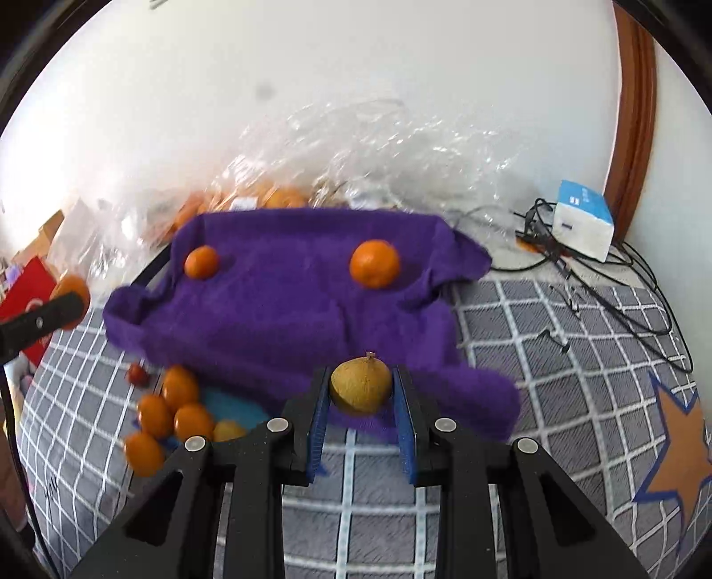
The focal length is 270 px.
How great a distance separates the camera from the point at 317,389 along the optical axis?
95 millimetres

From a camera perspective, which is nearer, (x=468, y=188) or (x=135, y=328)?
(x=135, y=328)

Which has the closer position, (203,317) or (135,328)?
(135,328)

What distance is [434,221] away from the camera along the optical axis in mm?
262

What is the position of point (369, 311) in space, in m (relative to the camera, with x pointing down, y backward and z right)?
(0.006, -0.223, 0.006)

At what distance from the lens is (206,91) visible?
0.304 meters

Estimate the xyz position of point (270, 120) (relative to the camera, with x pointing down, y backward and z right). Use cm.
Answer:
(-29.3, -35.1, -14.5)

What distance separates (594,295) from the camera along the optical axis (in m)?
0.218

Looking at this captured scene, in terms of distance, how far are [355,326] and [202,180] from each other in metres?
0.447

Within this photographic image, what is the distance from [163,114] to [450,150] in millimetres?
517

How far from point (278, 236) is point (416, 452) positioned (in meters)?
0.295

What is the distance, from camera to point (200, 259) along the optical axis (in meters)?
0.258

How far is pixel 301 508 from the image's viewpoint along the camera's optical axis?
0.125m

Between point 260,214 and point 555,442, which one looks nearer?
point 555,442

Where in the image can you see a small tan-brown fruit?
(360,385)

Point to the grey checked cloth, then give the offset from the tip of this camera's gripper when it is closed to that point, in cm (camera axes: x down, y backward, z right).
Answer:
(511, 321), offset (-2.2, -7.5, 12.4)

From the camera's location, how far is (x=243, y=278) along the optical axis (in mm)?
267

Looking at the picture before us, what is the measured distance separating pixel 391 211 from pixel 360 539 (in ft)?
0.929

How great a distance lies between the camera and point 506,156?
11.23 inches
